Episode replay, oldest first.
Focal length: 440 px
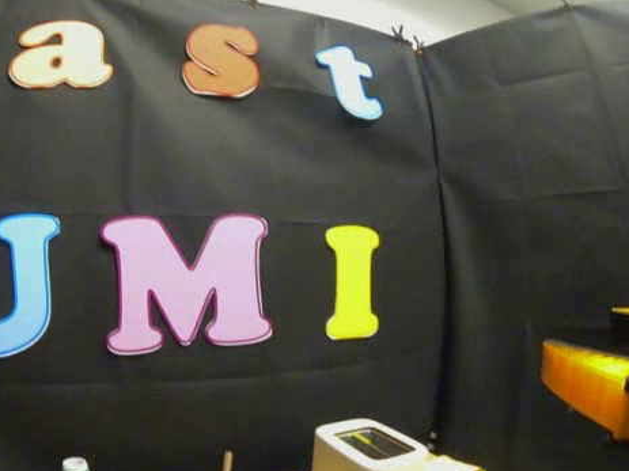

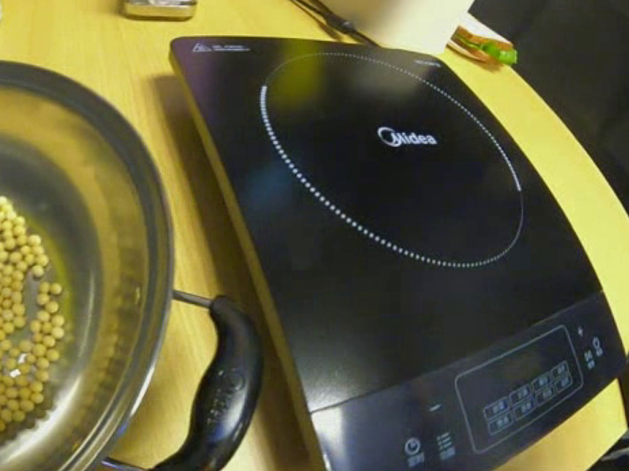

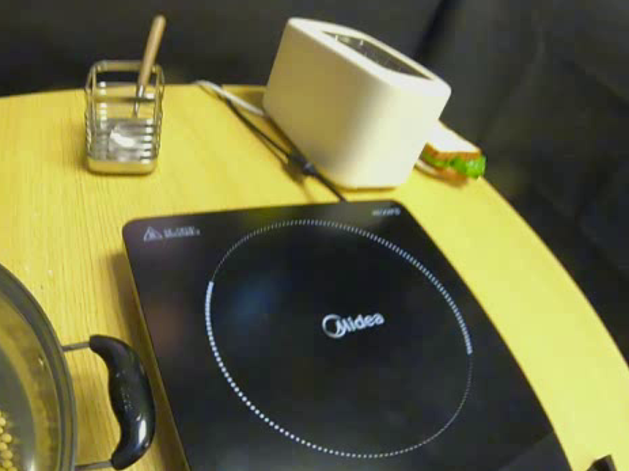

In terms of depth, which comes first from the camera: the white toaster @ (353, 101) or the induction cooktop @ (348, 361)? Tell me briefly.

Going with the induction cooktop.

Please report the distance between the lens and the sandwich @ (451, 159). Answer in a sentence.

The depth is 548 mm.

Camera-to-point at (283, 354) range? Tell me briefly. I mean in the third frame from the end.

Close to 939 mm.

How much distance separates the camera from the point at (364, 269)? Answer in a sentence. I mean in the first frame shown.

I'd say 1076 mm.

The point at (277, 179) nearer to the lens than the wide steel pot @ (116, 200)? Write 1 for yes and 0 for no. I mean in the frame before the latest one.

0

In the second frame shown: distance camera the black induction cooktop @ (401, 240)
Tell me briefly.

234 mm from the camera.

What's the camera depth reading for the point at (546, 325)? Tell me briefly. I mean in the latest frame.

Looks like 427 mm.

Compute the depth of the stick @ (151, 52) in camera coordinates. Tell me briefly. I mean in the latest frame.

Depth: 406 mm.

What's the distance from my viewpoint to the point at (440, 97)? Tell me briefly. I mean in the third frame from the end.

1316 mm or so.

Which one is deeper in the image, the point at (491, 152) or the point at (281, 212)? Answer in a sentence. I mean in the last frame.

It would be the point at (491, 152).

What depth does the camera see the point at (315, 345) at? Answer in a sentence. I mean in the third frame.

The point at (315, 345) sits about 256 mm away.

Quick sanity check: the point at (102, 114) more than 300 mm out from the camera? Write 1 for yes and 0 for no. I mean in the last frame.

1

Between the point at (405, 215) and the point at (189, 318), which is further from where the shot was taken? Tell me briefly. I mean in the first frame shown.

The point at (405, 215), by depth.

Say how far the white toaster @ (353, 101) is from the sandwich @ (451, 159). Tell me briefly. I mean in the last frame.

Approximately 197 mm.

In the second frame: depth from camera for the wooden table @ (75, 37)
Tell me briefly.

Around 338 mm.

